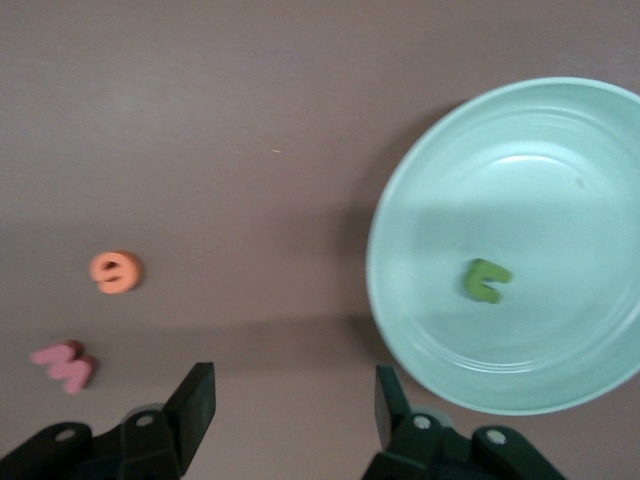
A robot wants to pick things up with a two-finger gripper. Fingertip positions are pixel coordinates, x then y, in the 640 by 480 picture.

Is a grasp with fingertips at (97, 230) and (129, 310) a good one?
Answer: Yes

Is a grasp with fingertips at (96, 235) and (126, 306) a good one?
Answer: Yes

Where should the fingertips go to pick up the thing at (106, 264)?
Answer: [[98, 236], [140, 301]]

